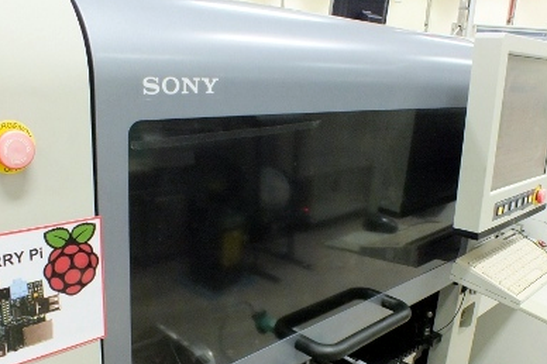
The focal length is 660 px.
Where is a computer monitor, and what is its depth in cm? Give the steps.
Pixel: (508, 131)
Edge pixels: (488, 234), (527, 38)
Size in the image = √((527 − 488)² + (234 − 38)²) = 200 px
Real size ≈ 41.0 cm
Distance from the camera = focal length × real size ÷ size in the image = 660 × 41.0 ÷ 200 = 135.3 cm
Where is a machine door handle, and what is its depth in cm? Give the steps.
Pixel: (353, 337)
Edge pixels: (277, 335), (410, 309)
Size in the image = √((410 − 277)² + (335 − 309)²) = 136 px
Real size ≈ 23.9 cm
Distance from the camera = focal length × real size ÷ size in the image = 660 × 23.9 ÷ 136 = 116.0 cm
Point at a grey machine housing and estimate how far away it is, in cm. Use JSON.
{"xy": [234, 85], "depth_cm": 89.5}
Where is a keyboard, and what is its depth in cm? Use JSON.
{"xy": [506, 268], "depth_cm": 155.4}
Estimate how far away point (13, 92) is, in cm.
69.9
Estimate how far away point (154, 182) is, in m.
0.862
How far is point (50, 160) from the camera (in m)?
0.739
